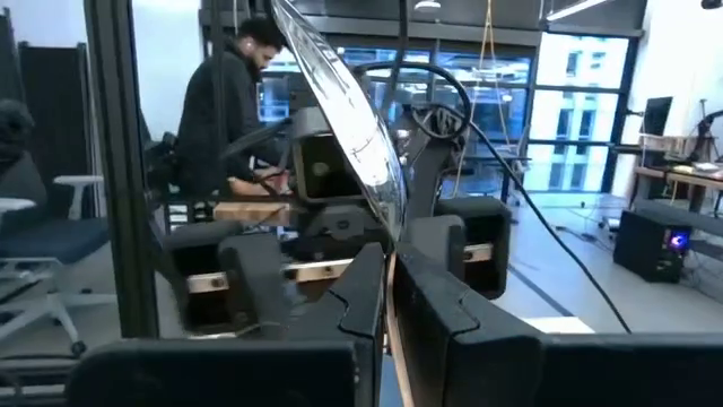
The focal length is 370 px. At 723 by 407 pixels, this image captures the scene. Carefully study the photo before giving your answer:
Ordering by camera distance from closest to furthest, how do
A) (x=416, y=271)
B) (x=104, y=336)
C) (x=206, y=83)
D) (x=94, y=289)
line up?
1. (x=416, y=271)
2. (x=206, y=83)
3. (x=104, y=336)
4. (x=94, y=289)

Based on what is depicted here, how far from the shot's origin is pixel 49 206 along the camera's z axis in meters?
2.25

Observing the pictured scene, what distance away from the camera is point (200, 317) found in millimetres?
203

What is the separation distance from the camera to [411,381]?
0.276ft

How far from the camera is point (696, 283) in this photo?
2838mm

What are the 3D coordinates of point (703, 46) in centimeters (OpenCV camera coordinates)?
(356.9, -159.1, 378.5)

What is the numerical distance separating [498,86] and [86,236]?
4.41m

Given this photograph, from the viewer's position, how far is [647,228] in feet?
9.66

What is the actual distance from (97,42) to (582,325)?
2.953 feet

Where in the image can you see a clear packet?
[345,124]

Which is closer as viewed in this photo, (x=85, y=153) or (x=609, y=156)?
(x=85, y=153)

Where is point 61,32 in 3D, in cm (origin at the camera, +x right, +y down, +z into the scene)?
(-226.2, -127.6, 276.2)

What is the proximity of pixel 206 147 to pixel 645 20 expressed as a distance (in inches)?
208.06

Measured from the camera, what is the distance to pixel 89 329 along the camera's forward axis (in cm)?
196.1

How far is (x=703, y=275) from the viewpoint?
2869mm

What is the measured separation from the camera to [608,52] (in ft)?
14.71

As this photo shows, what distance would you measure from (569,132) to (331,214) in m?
5.33

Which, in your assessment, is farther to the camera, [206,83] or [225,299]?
[206,83]
